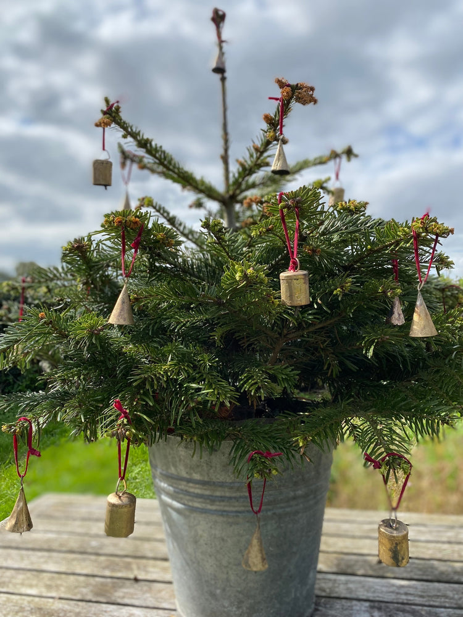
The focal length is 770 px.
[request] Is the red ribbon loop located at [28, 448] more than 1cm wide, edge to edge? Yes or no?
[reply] yes
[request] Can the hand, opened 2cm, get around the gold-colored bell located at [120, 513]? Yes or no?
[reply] no
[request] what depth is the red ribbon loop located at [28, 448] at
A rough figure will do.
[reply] 83cm
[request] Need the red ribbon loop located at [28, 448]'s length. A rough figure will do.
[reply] 7cm
